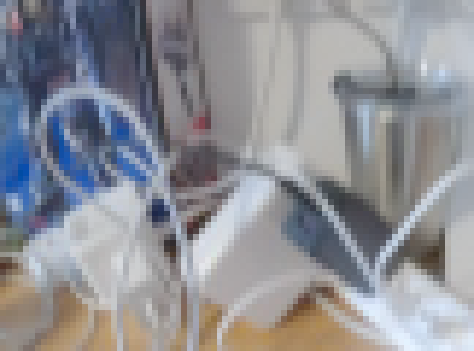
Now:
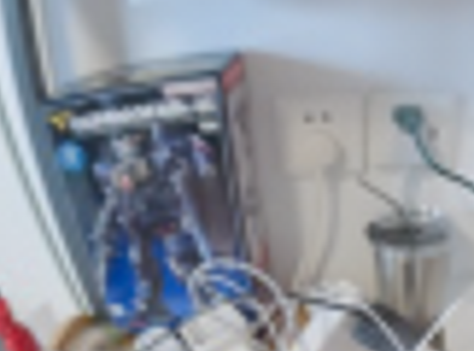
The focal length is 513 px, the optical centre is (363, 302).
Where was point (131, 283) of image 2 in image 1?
[25, 164]
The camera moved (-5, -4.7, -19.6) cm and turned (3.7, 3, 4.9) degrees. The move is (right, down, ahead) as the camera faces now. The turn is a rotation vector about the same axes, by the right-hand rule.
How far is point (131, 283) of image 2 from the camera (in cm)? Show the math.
Same point in image 1: (25, 164)
Lens distortion: too large to triangulate
Depth ≈ 53.7 cm
